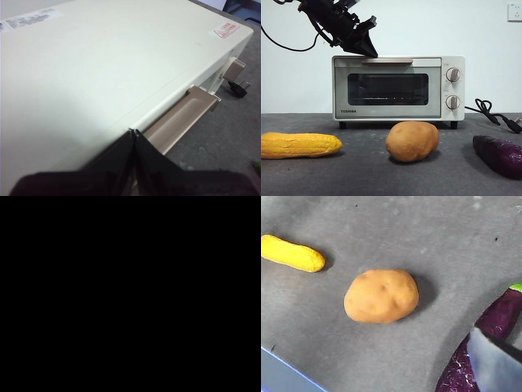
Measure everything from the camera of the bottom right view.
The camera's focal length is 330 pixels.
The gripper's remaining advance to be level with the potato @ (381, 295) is 21.6 centimetres.
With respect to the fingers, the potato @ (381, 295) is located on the right.
